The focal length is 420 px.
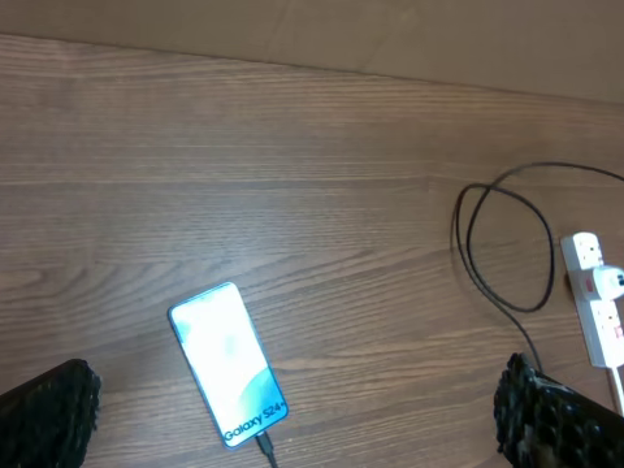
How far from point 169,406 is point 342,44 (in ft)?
1.543

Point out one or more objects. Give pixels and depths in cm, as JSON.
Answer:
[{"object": "socket", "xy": [596, 312], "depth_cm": 65.2}]

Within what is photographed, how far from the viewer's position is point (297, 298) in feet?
1.634

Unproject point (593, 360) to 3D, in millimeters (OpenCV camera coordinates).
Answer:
(437, 197, 658)

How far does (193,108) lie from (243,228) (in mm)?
156

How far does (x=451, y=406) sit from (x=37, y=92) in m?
0.610

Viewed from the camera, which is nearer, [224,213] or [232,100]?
[224,213]

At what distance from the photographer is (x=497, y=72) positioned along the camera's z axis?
66.0 cm

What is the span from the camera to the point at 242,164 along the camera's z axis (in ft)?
1.670

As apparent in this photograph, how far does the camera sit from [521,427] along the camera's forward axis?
3.56 inches

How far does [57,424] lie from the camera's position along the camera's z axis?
0.266ft

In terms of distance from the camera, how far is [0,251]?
1.295 feet

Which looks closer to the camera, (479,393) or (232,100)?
(232,100)

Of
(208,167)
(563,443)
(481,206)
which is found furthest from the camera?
(481,206)

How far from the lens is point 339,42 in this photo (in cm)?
53.5

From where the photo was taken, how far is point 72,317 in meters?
0.406

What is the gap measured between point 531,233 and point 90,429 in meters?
0.701

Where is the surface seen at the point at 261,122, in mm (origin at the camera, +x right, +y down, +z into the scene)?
(-63, -140, 531)
